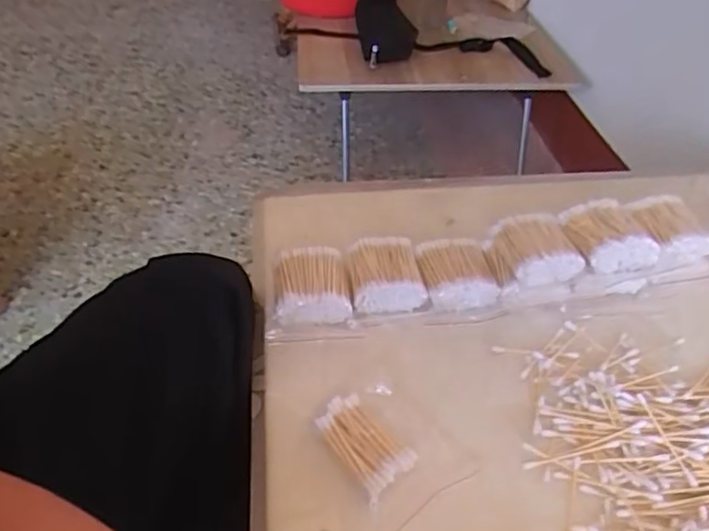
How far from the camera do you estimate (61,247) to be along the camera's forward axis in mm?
1255

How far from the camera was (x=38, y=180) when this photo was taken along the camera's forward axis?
1.424 metres

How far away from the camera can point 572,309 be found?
51.3cm

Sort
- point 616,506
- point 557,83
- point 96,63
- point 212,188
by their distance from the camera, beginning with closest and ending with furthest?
point 616,506 → point 557,83 → point 212,188 → point 96,63

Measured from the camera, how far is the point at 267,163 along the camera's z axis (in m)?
1.517

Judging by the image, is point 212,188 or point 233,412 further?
point 212,188

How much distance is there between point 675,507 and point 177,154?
1.384 meters

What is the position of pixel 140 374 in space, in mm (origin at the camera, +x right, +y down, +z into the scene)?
(-165, 84, 488)

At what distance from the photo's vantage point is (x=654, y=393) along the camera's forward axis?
0.439 metres

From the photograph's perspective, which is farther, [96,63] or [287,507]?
[96,63]

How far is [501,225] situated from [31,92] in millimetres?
1701

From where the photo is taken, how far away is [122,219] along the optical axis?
132.7cm

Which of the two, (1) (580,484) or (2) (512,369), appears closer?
(1) (580,484)

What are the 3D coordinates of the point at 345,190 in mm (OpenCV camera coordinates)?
(-9, -80, 667)

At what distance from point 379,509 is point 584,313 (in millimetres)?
247

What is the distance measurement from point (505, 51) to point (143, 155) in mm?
888

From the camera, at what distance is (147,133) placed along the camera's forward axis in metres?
1.617

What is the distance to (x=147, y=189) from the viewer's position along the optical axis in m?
1.412

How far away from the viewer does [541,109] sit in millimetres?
1346

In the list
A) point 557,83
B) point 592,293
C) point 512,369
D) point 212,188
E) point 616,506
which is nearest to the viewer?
point 616,506

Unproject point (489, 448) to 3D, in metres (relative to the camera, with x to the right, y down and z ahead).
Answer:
(0.094, 0.127, 0.425)

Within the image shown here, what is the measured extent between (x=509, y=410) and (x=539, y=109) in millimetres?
1043

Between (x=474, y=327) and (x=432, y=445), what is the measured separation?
0.121m
